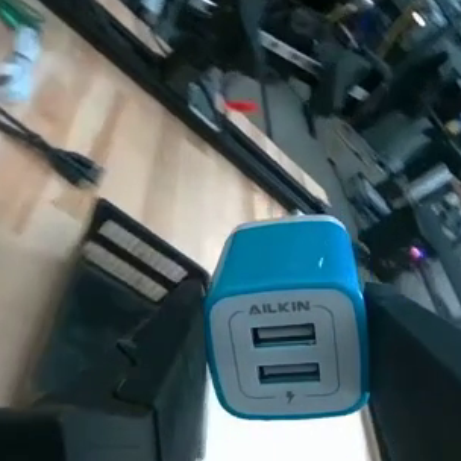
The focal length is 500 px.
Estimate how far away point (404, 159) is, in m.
4.242
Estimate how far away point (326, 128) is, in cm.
448.7
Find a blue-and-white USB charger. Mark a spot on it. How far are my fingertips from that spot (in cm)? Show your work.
Where the fingertips would meet: pixel (294, 306), depth: about 10.9 cm
Blue-and-white USB charger: pixel (284, 304), depth: about 9.3 cm
Ahead = object depth - fingertip depth = 9.3 - 10.9 = -1.6 cm
Right of the fingertips: about -0.3 cm
Down from the fingertips: about -0.3 cm
Total distance = sqrt(ahead^2 + right^2 + down^2) = sqrt((-1.6)^2 + (-0.3)^2 + (-0.3)^2) = 1.7 cm
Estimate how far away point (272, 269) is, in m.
0.098
